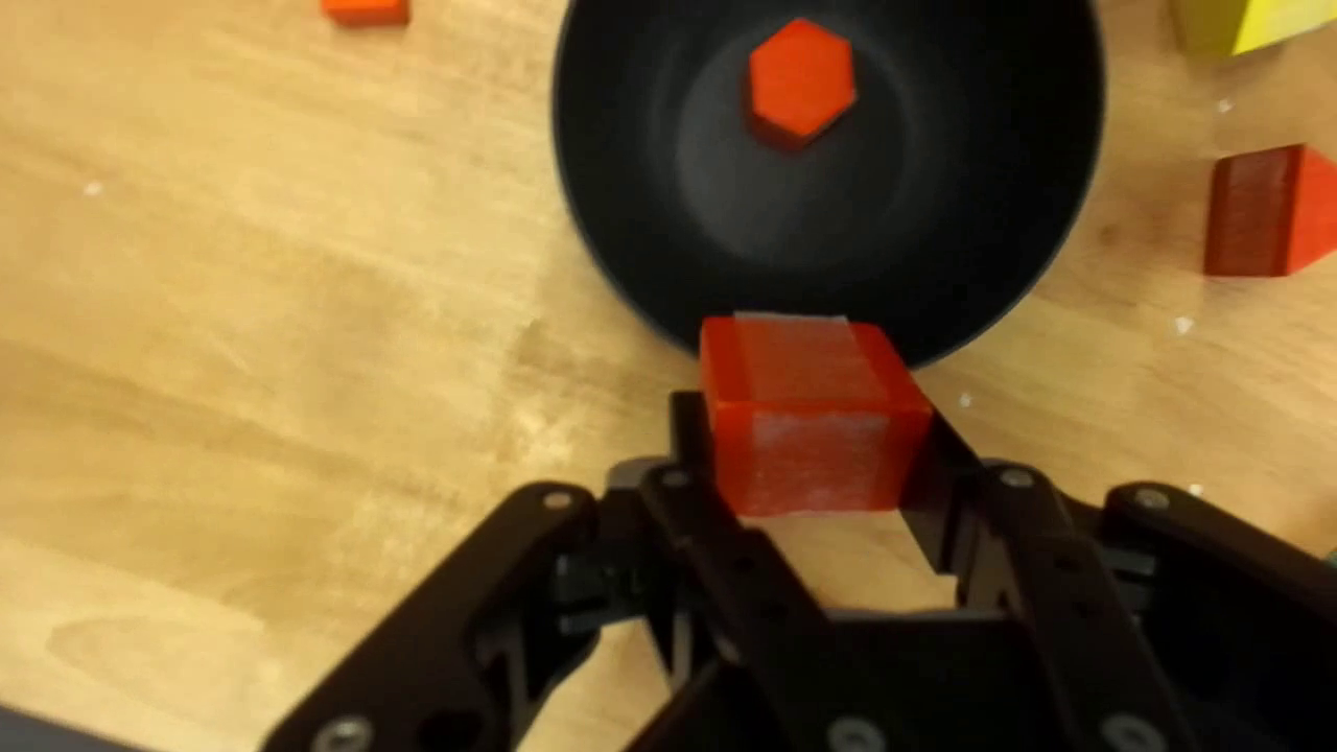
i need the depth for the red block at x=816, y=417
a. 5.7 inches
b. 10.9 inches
a
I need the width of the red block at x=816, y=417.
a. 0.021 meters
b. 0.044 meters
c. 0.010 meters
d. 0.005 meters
b
